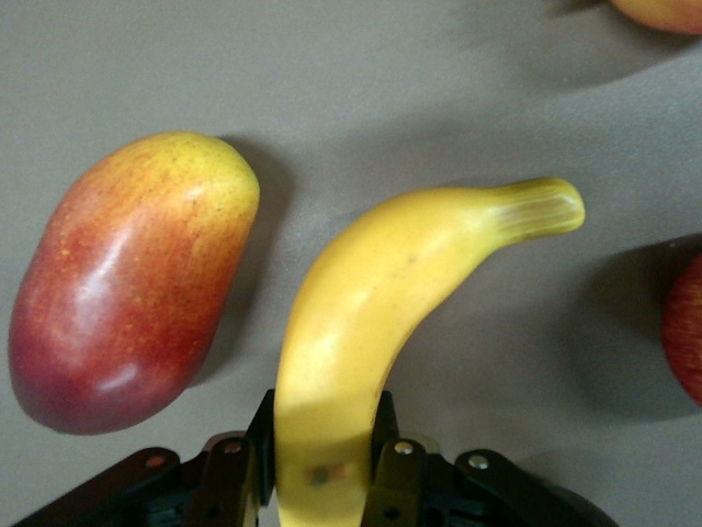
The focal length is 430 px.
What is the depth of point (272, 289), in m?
0.176
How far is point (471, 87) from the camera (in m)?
0.153
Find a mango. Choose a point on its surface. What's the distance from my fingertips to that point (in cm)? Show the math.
Where the fingertips would meet: at (327, 429), depth ≈ 16.4 cm
Mango: at (132, 275), depth ≈ 12.7 cm
Ahead = object depth - fingertip depth = 12.7 - 16.4 = -3.7 cm
Right of the fingertips ≈ -5.7 cm
Down from the fingertips ≈ -6.0 cm
Distance = sqrt(ahead^2 + right^2 + down^2) = sqrt((-3.7)^2 + (-5.7)^2 + (-6.0)^2) = 9.1 cm
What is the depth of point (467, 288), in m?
0.166
